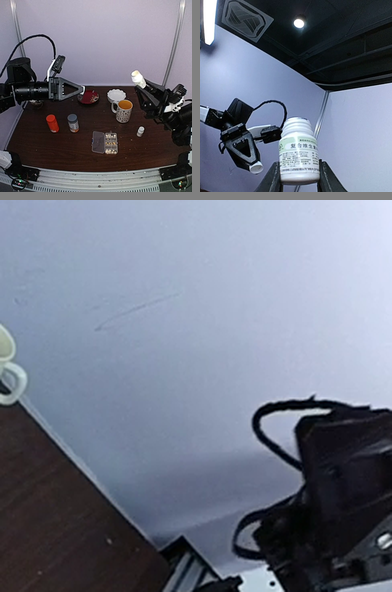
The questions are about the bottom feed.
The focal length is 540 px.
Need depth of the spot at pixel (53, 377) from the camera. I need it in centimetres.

84.1 centimetres

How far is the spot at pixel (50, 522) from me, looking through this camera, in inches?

26.1 inches

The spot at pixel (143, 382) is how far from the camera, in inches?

31.6 inches

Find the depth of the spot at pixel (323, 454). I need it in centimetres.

28.1 centimetres

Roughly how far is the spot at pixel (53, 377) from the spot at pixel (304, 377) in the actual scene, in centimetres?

38.8 centimetres

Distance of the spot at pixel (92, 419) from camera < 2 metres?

yep

